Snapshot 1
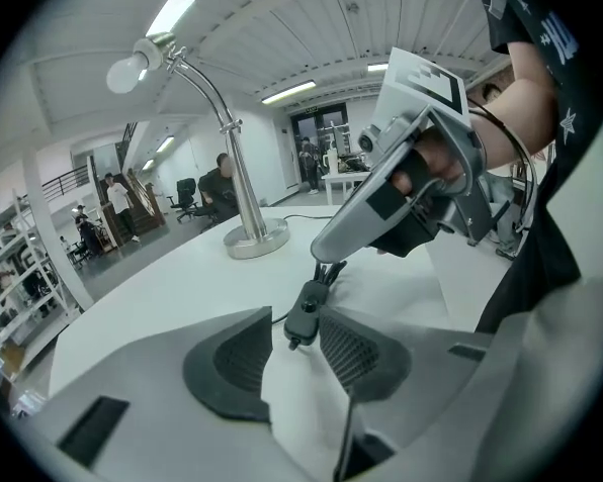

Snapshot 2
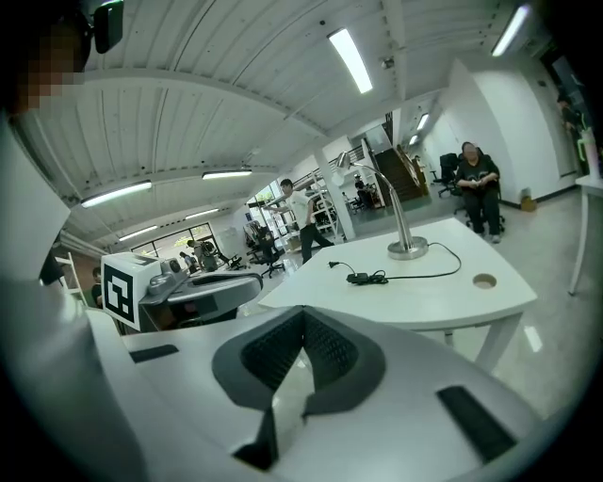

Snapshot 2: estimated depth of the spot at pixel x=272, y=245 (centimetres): 326.9
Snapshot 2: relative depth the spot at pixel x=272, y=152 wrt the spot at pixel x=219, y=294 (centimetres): 309.5
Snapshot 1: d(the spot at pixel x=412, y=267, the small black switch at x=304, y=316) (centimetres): 17.4
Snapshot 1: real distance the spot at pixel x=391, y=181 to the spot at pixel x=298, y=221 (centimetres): 33.9
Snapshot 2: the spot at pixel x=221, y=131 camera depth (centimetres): 188.5
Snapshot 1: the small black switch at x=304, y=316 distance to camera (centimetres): 12.8
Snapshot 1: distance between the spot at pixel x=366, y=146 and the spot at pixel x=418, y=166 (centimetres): 6.4
